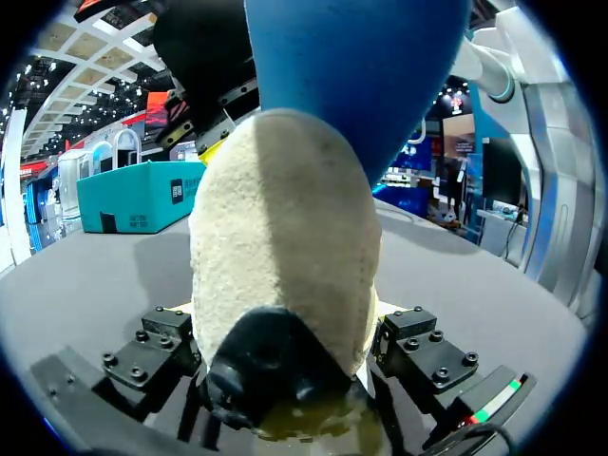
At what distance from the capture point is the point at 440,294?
0.154 m

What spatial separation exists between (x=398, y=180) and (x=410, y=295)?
8.821ft

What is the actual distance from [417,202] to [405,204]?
0.269 meters

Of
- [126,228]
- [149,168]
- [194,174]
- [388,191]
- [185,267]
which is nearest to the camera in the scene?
[185,267]

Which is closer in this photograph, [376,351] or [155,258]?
[376,351]

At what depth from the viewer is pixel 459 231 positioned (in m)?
2.489

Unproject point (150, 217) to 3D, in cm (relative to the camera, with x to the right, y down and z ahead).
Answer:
(-28.3, -2.0, 31.1)

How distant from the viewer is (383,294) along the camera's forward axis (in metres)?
0.168

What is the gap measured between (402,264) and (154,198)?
42.6 centimetres

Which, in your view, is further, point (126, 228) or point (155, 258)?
point (126, 228)

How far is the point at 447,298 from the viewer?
14.5 centimetres

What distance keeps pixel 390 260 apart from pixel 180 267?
0.860 feet

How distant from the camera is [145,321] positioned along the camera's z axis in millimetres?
57

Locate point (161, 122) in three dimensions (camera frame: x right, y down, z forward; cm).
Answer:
(-380.7, -293.6, 406.0)

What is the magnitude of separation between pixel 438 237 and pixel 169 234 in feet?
1.661

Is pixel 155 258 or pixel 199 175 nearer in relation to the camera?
pixel 155 258

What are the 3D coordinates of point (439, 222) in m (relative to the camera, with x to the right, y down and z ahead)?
(2.424, -0.082, 2.830)

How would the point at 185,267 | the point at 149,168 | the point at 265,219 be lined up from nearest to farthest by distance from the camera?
the point at 265,219, the point at 185,267, the point at 149,168

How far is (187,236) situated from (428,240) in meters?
0.422

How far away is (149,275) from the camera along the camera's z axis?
183mm

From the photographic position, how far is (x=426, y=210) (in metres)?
2.619

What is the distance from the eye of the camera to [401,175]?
7.975ft

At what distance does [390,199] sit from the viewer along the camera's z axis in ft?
7.844
